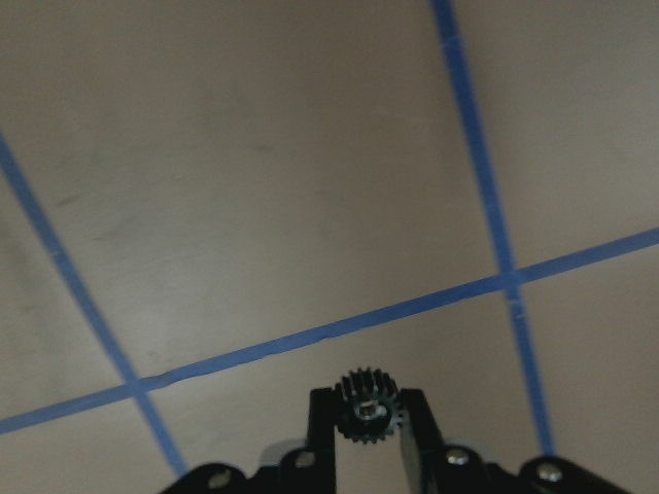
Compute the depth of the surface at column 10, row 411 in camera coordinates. About 30.2 centimetres.
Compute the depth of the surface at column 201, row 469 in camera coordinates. About 10.8 centimetres.
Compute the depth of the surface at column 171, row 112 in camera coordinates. About 24.6 centimetres.
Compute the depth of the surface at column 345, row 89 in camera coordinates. About 24.5 centimetres.
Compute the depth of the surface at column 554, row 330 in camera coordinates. About 29.5 centimetres.
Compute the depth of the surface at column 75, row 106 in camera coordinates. About 24.4 centimetres.
